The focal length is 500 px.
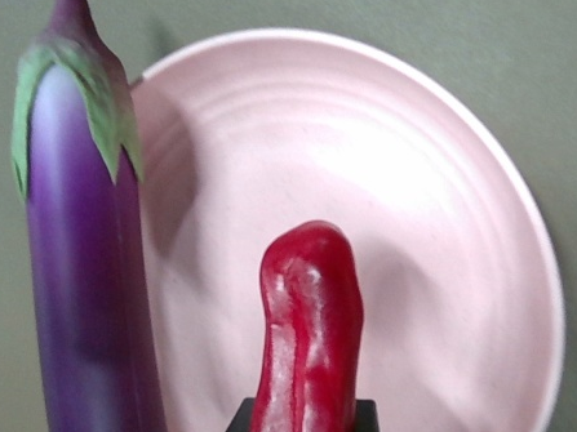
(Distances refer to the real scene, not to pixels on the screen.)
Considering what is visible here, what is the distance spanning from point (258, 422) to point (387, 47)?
132 millimetres

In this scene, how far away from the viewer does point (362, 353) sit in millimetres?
189

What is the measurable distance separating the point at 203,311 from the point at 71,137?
0.088m

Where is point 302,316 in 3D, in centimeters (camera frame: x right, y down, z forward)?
(0.4, 2.5, 12.5)

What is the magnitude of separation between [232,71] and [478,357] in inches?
5.27

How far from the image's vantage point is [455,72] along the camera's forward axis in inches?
6.72

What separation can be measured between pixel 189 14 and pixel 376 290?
0.435 feet

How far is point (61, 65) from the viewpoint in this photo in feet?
0.545

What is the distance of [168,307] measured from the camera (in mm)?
221

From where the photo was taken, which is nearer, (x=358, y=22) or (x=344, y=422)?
(x=344, y=422)

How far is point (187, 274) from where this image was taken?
21.6 centimetres

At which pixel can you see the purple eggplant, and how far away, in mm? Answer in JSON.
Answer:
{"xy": [81, 267], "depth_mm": 169}

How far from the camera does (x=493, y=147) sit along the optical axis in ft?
0.480

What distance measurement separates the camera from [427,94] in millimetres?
154

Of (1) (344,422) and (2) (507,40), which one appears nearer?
(1) (344,422)

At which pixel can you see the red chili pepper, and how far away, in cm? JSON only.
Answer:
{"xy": [302, 369], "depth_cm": 12.2}

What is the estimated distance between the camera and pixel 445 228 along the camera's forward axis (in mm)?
171

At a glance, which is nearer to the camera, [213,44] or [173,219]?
[213,44]

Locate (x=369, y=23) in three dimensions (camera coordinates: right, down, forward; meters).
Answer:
(0.029, -0.068, 0.182)
